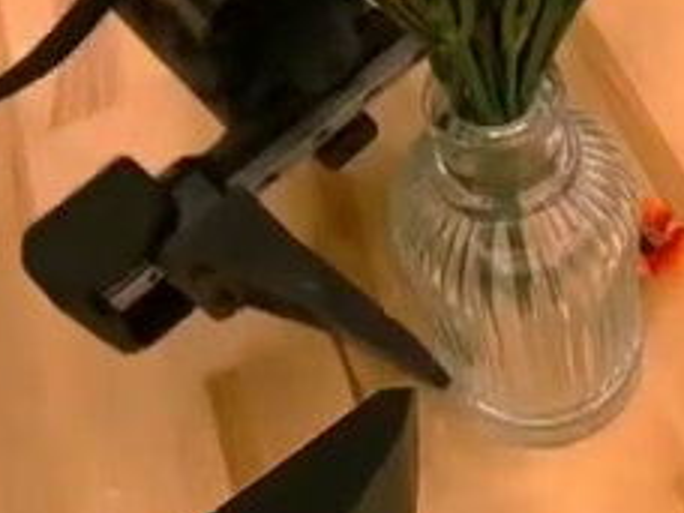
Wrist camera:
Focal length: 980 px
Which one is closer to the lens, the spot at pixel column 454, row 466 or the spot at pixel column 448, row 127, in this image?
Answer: The spot at pixel column 448, row 127
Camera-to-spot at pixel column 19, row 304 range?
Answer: 36.5 cm
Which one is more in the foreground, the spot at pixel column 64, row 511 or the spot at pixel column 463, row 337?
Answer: The spot at pixel column 463, row 337
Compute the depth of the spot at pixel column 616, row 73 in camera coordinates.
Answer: 35.2 cm
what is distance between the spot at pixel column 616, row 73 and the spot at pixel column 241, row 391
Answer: 17.6 cm
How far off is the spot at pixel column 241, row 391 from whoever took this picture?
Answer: 32.4 cm
